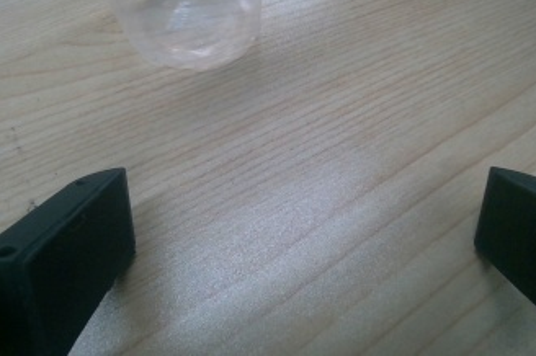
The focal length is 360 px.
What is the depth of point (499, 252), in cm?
8.2
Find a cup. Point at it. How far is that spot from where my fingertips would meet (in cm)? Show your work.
Where the fingertips would meet: at (296, 183), depth ≈ 11.4 cm
Cup: at (185, 5), depth ≈ 13.9 cm
Ahead = object depth - fingertip depth = 13.9 - 11.4 = 2.5 cm
Right of the fingertips ≈ -4.2 cm
Down from the fingertips ≈ -6.9 cm
Total distance = √(ahead² + right² + down²) = √(2.5² + (-4.2)² + (-6.9)²) = 8.5 cm
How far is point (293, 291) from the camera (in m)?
0.095
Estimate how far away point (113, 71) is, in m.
0.126
